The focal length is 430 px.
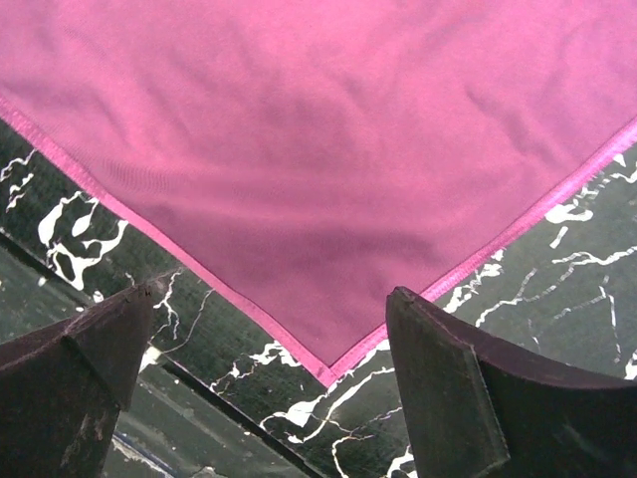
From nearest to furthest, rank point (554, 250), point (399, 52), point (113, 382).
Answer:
point (113, 382) < point (399, 52) < point (554, 250)

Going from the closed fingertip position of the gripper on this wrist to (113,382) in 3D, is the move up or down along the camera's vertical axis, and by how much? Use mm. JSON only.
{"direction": "down", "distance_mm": 19}

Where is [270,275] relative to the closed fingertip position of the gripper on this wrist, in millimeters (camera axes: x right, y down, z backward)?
(-8, 0, -81)

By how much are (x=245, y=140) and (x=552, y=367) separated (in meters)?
0.167

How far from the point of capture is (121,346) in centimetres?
11.7

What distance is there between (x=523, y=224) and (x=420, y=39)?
10.0 cm

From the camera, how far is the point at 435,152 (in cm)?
20.7

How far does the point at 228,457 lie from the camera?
0.269 meters

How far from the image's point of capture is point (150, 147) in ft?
0.695

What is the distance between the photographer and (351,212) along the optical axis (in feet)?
0.711

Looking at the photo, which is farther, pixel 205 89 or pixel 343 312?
pixel 343 312

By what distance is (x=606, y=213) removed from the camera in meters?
0.212

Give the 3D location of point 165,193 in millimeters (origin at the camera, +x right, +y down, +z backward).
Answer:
(-79, -23, -218)

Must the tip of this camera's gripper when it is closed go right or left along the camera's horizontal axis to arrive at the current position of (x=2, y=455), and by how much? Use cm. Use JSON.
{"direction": "left", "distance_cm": 3.4}

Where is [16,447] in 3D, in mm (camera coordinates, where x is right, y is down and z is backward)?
(-52, 36, -70)

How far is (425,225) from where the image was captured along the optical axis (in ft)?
0.712

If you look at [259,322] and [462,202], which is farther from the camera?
[259,322]

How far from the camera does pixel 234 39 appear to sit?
0.196 m

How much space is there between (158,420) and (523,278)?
0.228 metres

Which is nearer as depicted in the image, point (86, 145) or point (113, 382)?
point (113, 382)

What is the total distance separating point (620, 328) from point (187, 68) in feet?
0.825

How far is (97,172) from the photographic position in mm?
217

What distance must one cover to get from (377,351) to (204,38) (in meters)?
0.182

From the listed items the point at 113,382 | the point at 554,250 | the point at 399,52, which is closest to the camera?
the point at 113,382

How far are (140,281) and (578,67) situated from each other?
236 mm

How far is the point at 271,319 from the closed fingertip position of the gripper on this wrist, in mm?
92

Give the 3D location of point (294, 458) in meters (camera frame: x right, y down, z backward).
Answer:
(-0.016, 0.137, -0.266)
